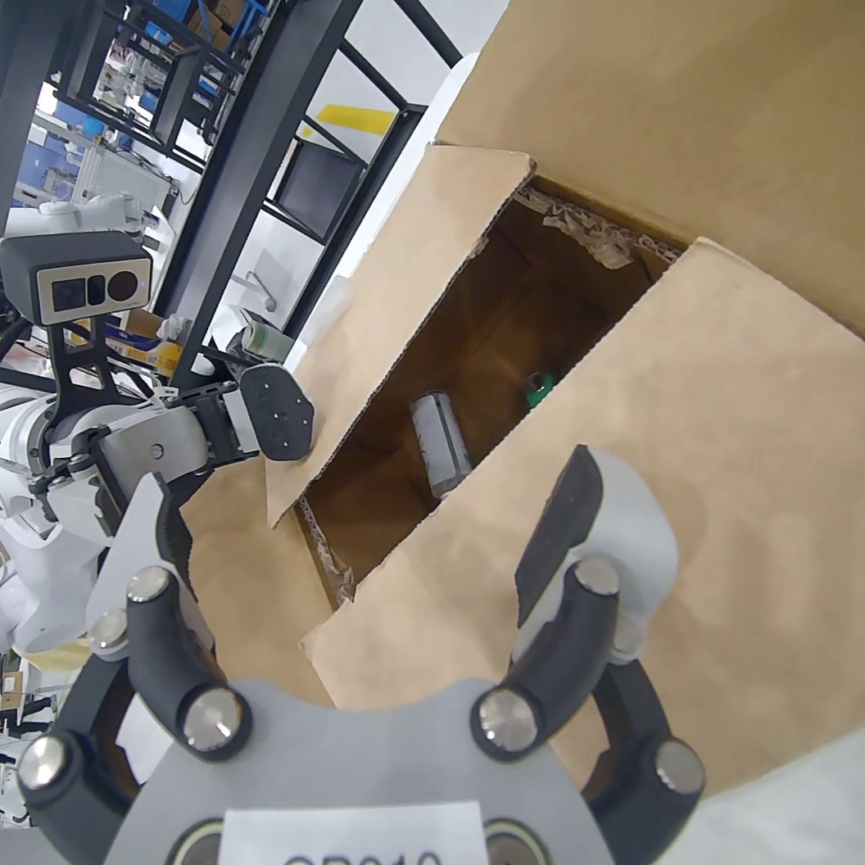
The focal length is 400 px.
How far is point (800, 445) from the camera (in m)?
0.101
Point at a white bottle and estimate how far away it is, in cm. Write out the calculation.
Position in the image: (440, 445)
Endpoints: (420, 450), (462, 438)
Size in the image = sqrt((462 - 420)^2 + (450 - 438)^2) = 44 px
Physical size: about 3.8 cm
Depth = focal length * physical size / size in the image = 400 * 3.8 / 44 = 34.5 cm
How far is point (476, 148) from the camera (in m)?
0.208
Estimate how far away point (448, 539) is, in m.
0.170
